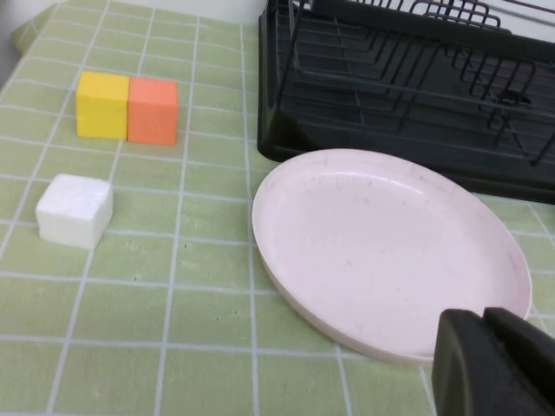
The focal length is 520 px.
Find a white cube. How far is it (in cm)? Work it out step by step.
Pixel: (74, 211)
Edge pixels: (38, 202), (110, 218)
Size in the image = √((110 − 38)² + (218 − 202)²) = 74 px
Real size ≈ 4.3 cm
Depth = focal length × real size / size in the image = 520 × 4.3 / 74 = 30.2 cm
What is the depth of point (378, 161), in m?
0.43
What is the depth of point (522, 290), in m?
0.35
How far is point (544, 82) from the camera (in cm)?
62.3
